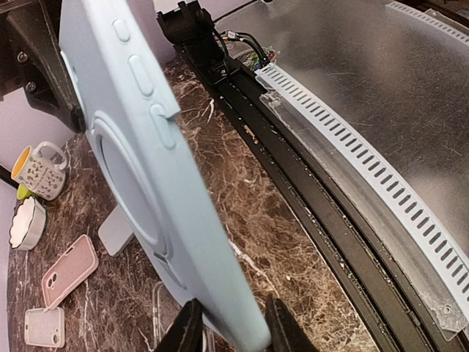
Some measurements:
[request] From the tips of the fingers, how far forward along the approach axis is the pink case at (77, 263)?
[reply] Roughly 20.4 cm.
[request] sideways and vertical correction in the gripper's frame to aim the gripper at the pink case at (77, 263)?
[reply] 26.3 cm to the left, 19.5 cm down.
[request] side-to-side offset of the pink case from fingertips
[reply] 26.3 cm to the left.
